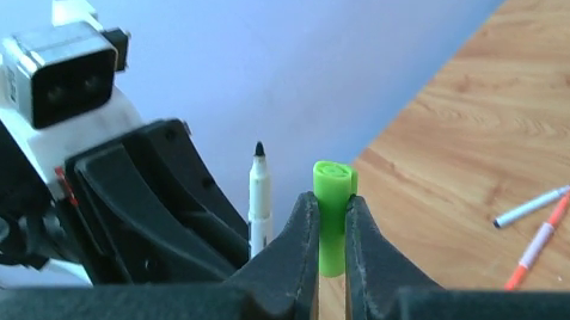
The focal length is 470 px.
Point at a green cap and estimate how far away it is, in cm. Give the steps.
Location: (335, 179)
Edges: (335, 162), (335, 276)
Size in the image = 276 - 162 = 114 px
Actual size ≈ 3.4 cm
Depth = focal length × actual size / size in the image = 470 × 3.4 / 114 = 14.0 cm
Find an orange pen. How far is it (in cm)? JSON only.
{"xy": [547, 229], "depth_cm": 43.0}
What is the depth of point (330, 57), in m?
0.819
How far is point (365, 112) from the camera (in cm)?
86.5
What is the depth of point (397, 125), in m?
0.790
